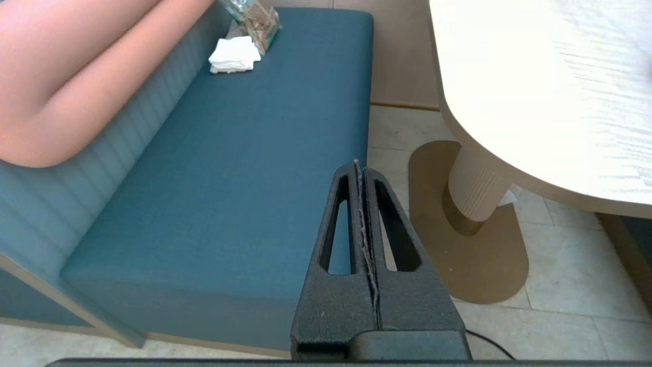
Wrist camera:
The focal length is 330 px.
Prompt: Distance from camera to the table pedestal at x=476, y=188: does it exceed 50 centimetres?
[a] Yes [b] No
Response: [a] Yes

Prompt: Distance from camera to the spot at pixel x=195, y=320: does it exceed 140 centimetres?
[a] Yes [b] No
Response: [b] No

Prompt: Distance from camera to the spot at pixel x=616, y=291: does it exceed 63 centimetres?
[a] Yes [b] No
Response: [a] Yes

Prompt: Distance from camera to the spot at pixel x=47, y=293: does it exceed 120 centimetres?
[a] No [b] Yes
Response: [a] No

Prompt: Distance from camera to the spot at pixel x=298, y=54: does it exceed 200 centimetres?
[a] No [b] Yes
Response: [a] No

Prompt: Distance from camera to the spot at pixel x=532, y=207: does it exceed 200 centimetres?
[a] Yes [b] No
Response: [b] No

